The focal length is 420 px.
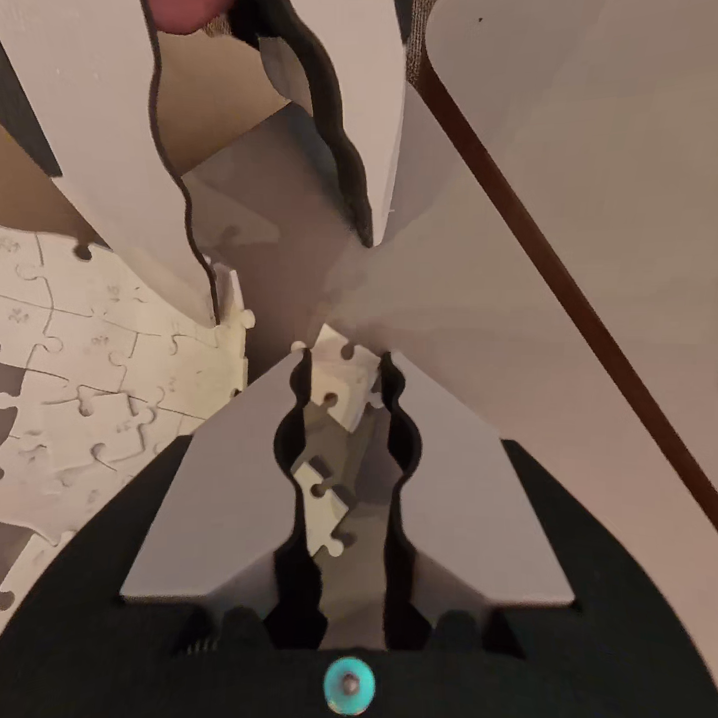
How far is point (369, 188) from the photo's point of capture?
0.13 m

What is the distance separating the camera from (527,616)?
5.9 centimetres

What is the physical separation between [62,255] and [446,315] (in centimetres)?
14.1

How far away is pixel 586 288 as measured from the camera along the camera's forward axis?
16.9 centimetres

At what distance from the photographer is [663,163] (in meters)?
0.17

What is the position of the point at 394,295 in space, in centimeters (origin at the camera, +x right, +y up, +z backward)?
(1.3, 2.3, -16.0)

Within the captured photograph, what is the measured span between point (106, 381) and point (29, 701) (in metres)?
0.12

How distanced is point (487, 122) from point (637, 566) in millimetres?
167

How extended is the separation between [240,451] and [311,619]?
96mm

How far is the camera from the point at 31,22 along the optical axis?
0.08 m

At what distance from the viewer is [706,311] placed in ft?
0.54

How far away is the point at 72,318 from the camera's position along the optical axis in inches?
6.05

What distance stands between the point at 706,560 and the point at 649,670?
125mm

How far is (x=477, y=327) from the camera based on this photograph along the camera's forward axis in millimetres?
158

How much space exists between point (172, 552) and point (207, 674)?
0.077 ft

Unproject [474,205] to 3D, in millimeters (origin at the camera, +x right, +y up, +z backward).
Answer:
(42, 56, -162)

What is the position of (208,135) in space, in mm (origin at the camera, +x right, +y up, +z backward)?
(-75, 109, -217)

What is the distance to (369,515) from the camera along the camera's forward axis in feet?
0.49
